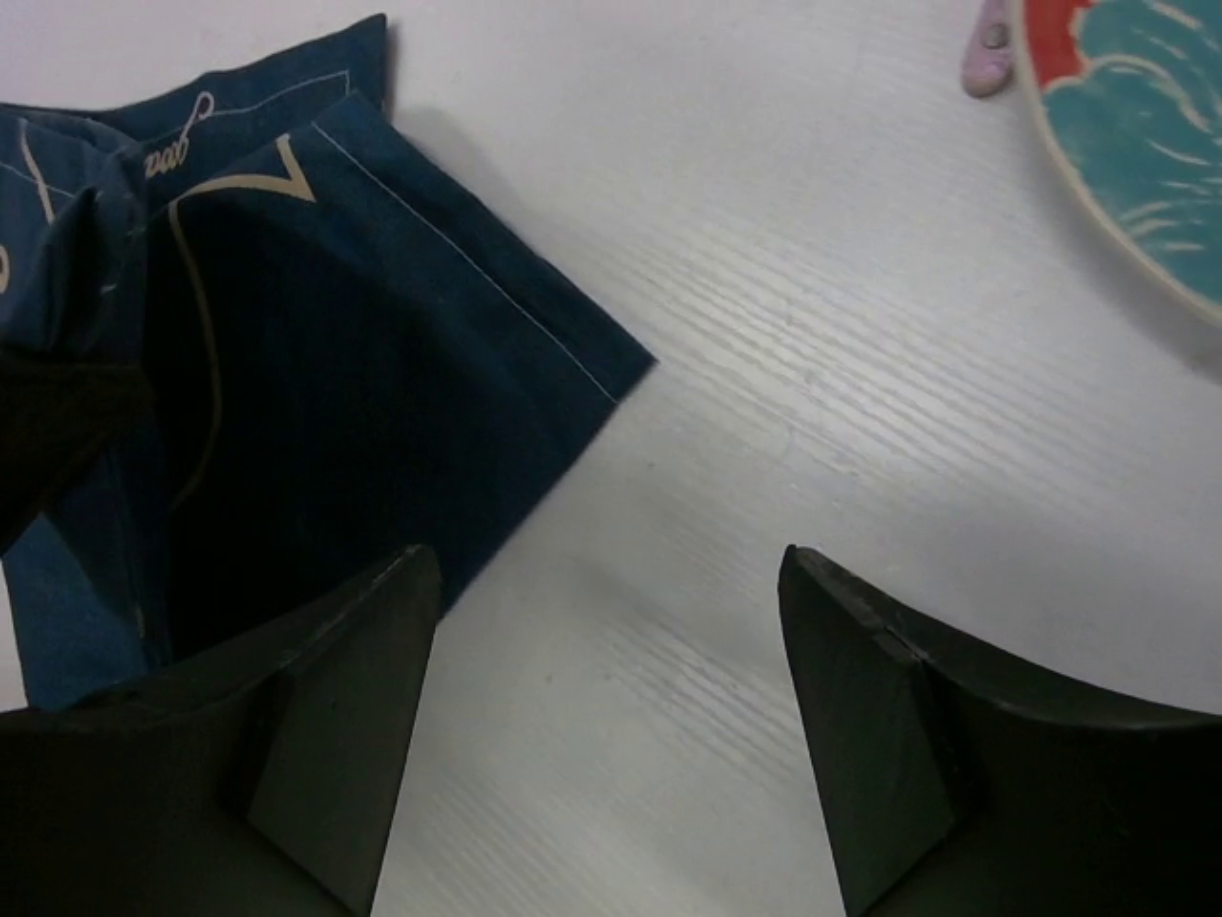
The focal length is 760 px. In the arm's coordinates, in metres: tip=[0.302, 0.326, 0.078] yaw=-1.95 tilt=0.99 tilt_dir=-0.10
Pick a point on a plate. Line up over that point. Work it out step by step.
Plate: pixel (1121, 75)
Spot straight below the gripper: (707, 546)
Offset right in the image ≈ 0.103 m
Offset up in the image ≈ 0.107 m
Image right, in the arm's axes = (cos(yaw), sin(yaw)) = (cos(-1.95), sin(-1.95)) = (-0.370, -0.929)
Image up, in the arm's axes = (-sin(yaw), cos(yaw)) = (0.929, -0.370)
Move = offset right * image right + offset up * image up = 0.103 * (-0.370, -0.929) + 0.107 * (0.929, -0.370) = (0.061, -0.135) m
Goal = tip + move = (0.302, 0.326) + (0.061, -0.135) = (0.363, 0.191) m
Distance to move = sqrt(0.061^2 + (-0.135)^2) = 0.148 m
Lined up to begin with (within 0.02 m)? 0.148 >= 0.02, so no
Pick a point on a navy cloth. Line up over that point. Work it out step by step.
Navy cloth: pixel (379, 377)
Spot straight below the gripper: (707, 546)
Offset right in the image ≈ -0.113 m
Offset up in the image ≈ 0.057 m
Image right, in the arm's axes = (cos(yaw), sin(yaw)) = (cos(-1.95), sin(-1.95)) = (-0.370, -0.929)
Image up, in the arm's axes = (-sin(yaw), cos(yaw)) = (0.929, -0.370)
Move = offset right * image right + offset up * image up = -0.113 * (-0.370, -0.929) + 0.057 * (0.929, -0.370) = (0.095, 0.084) m
Goal = tip + move = (0.302, 0.326) + (0.095, 0.084) = (0.397, 0.410) m
Distance to move = sqrt(0.095^2 + 0.084^2) = 0.127 m
Lined up to begin with (within 0.02 m)? 0.127 >= 0.02, so no
